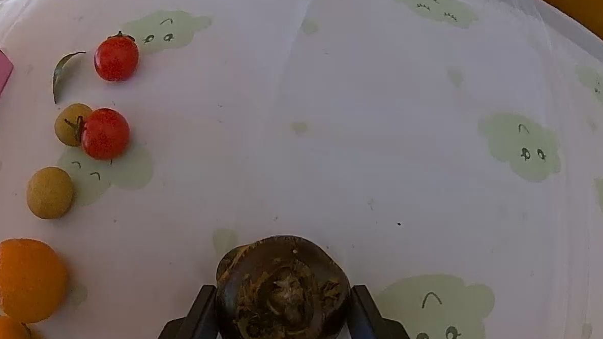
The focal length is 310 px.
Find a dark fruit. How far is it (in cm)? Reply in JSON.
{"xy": [282, 296], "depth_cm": 10.1}
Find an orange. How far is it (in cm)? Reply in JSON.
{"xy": [25, 271], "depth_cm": 9.6}
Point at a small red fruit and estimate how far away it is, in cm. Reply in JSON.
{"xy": [116, 55], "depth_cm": 14.6}
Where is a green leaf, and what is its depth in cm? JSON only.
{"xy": [62, 62], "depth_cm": 15.9}
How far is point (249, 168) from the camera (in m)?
0.14
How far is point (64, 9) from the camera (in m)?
0.19
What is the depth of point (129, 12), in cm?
18.0
